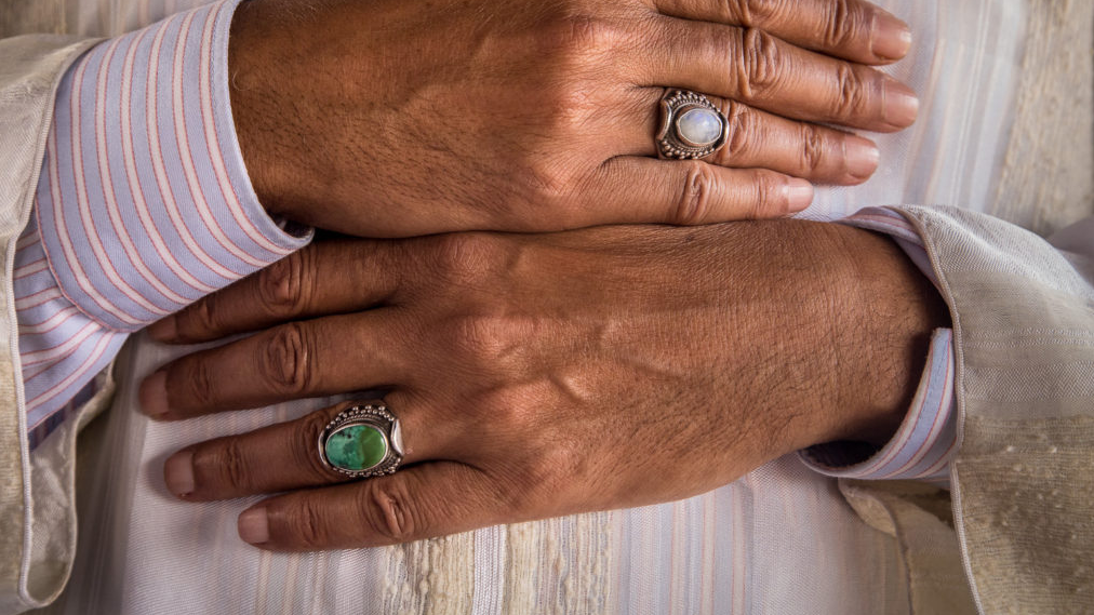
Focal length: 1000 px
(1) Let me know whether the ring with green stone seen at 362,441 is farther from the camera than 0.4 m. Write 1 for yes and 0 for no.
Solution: 0
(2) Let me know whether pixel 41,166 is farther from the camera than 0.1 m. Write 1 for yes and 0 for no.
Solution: 1
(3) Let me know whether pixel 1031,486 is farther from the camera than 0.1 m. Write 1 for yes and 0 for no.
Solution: 1
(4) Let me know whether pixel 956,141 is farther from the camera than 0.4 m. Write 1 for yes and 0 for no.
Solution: 0
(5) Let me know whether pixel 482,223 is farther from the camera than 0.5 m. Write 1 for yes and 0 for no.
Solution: 0
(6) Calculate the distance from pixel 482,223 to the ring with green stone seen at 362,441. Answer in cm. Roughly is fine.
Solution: around 7 cm
